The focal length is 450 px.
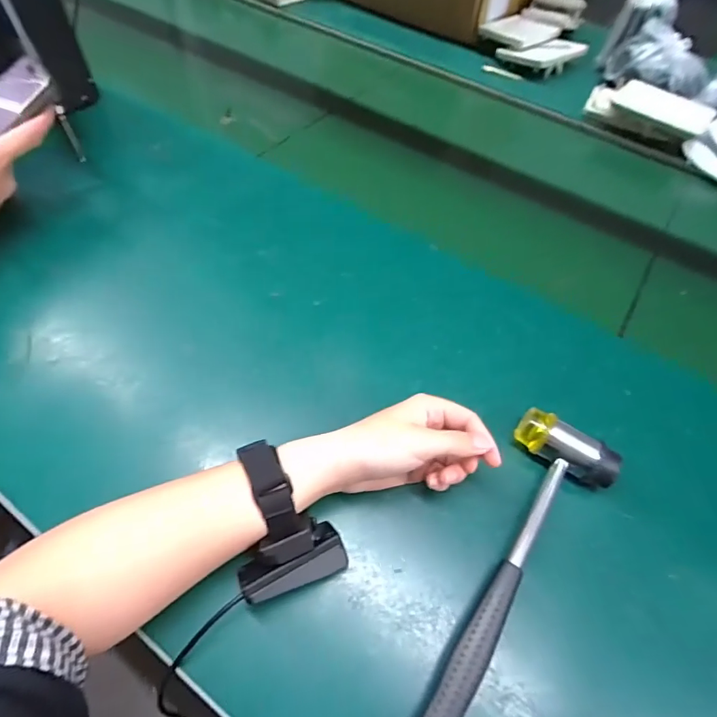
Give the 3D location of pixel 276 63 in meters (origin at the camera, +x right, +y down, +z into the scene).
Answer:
(-0.179, -0.650, 0.995)

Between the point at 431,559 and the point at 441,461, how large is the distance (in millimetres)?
72

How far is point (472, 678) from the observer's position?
0.275 meters

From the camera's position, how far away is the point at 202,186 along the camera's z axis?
539 mm

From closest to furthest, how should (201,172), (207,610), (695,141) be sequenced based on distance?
(207,610)
(201,172)
(695,141)

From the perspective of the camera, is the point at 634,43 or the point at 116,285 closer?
the point at 116,285

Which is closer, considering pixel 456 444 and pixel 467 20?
pixel 456 444

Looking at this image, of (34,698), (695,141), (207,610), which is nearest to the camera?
(34,698)

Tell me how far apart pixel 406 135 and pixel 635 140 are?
362 millimetres

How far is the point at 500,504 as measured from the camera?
356 millimetres

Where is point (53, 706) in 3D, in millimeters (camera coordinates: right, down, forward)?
(-135, 155, 199)

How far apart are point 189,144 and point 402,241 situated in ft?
1.105

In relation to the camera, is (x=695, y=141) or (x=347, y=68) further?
(x=347, y=68)

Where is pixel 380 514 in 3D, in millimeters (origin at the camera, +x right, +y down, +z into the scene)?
(17, 121, 342)

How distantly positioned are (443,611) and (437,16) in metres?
0.966

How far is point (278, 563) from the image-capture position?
286 mm

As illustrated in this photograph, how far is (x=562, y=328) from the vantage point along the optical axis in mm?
457

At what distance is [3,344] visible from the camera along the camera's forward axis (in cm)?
43.9

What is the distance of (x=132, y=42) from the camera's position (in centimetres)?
106.9

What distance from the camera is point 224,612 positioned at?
303 millimetres

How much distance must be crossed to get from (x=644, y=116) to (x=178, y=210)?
67.6 cm

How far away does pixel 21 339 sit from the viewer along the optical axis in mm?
447

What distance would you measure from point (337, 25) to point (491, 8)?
297 mm
